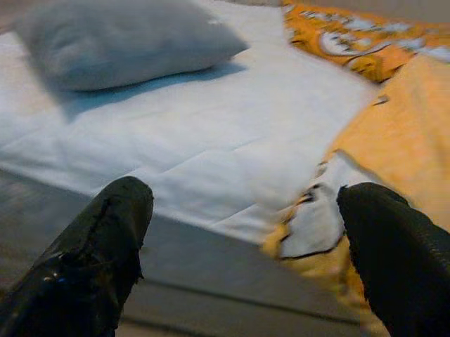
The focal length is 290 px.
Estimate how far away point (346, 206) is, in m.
0.102
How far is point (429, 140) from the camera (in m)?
0.426
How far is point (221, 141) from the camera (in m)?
0.427
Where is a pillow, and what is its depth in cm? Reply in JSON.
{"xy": [89, 45], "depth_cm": 40.3}
